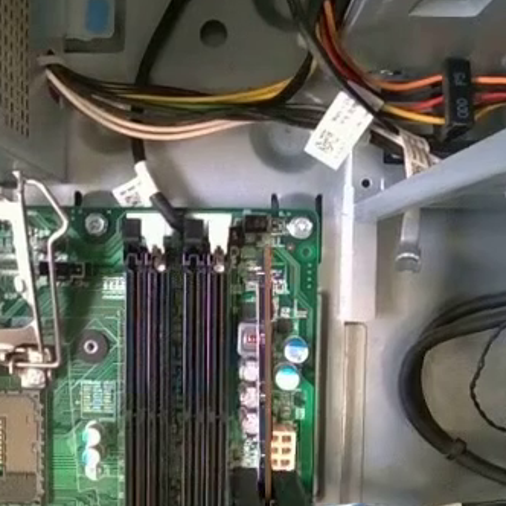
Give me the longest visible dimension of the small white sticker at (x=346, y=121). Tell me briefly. I'd say 2.1 centimetres.
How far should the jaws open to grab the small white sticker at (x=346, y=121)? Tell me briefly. roughly 1.3 centimetres
